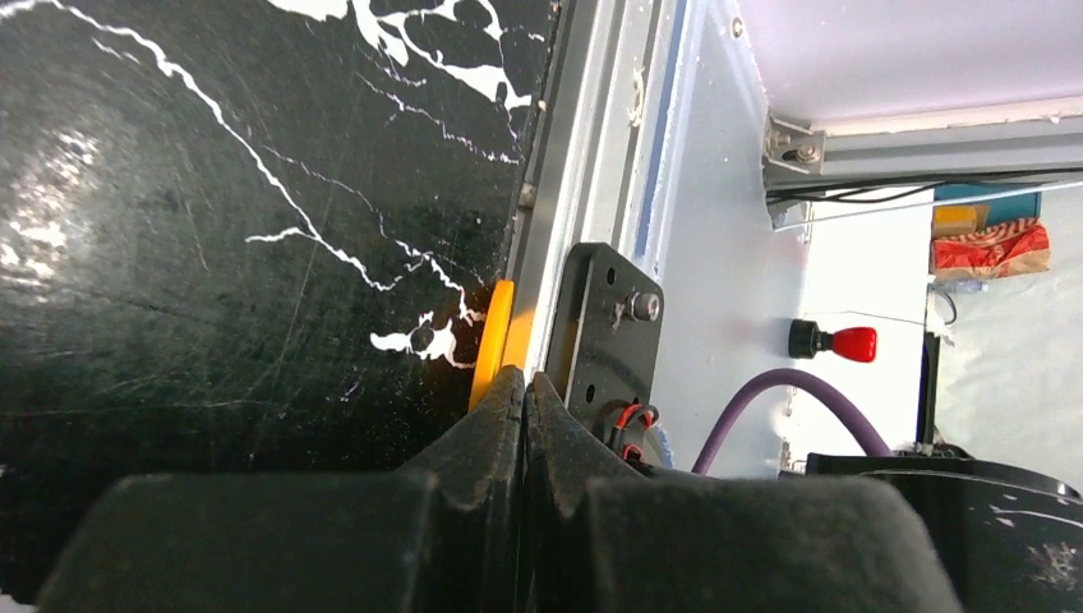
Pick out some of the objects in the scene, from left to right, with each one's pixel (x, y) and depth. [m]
yellow plastic strip: [489, 358], 0.138 m
red and black knob: [806, 339], 0.561 m
yellow box: [946, 220], 1.855 m
teal box: [1010, 208], 1.789 m
red snack bag: [1018, 247], 1.754 m

